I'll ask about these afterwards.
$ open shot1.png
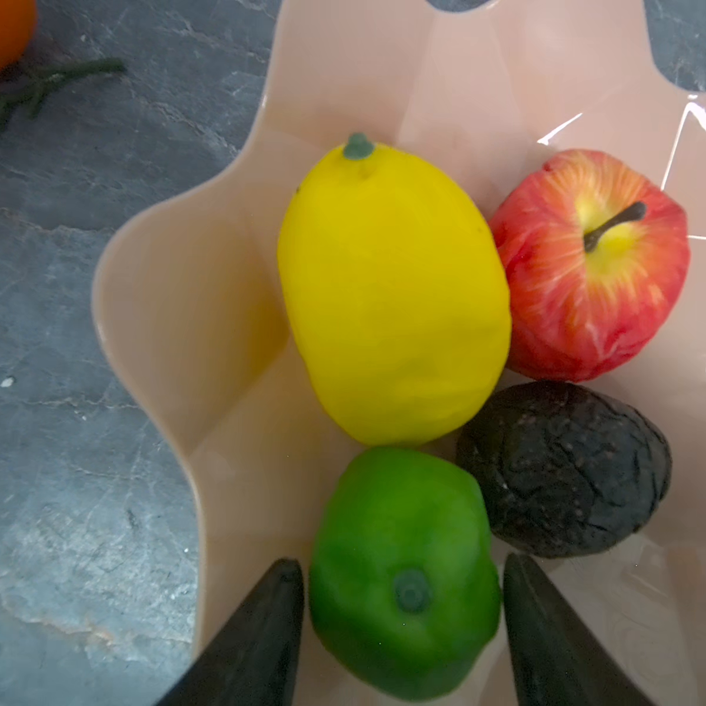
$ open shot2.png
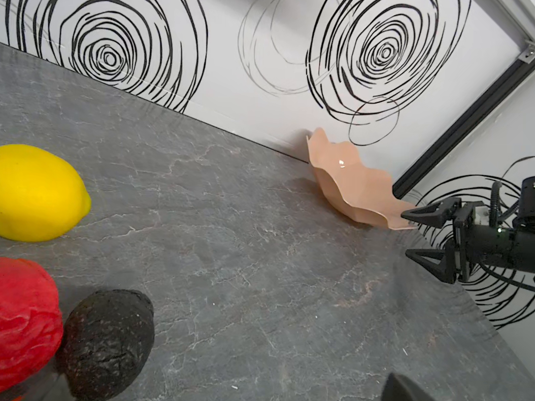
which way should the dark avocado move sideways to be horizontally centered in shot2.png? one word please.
Right.

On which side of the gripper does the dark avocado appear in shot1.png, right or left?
Right.

